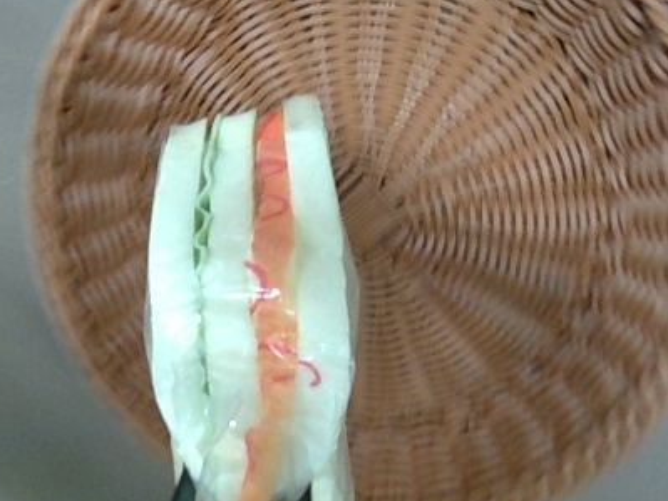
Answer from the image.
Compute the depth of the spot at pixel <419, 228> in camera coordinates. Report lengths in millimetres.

309 mm

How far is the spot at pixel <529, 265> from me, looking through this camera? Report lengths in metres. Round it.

0.30 m

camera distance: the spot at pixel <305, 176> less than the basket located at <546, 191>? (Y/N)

Y

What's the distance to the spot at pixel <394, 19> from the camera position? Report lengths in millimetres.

286 mm

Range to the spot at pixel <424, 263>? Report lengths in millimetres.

312 mm

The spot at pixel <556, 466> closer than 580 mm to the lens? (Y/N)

Y

